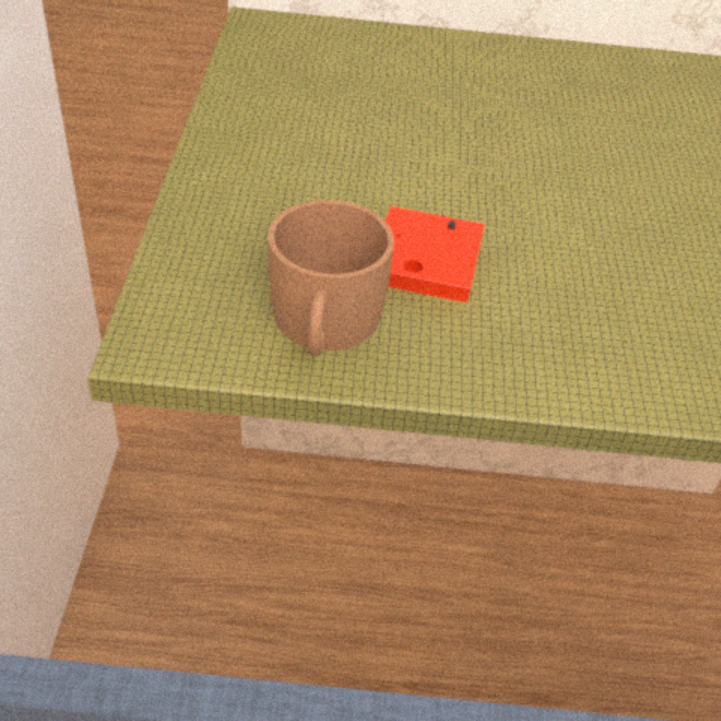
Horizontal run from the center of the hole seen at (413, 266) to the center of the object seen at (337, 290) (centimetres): 8.9
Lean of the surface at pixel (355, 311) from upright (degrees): 3
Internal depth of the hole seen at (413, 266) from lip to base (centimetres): 1.2
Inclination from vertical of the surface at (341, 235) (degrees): 2
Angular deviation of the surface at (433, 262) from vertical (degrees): 90
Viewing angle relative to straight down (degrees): 45
